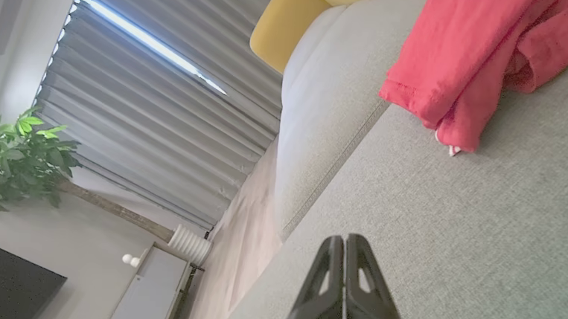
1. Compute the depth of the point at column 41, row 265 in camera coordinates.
2.84m
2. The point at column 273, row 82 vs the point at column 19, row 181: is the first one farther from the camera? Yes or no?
yes
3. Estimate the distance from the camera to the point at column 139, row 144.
4.02m
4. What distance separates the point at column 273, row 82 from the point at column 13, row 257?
2.48m
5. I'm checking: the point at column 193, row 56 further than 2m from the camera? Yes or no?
yes
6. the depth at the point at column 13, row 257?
2.69m
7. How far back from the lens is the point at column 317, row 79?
1.02m
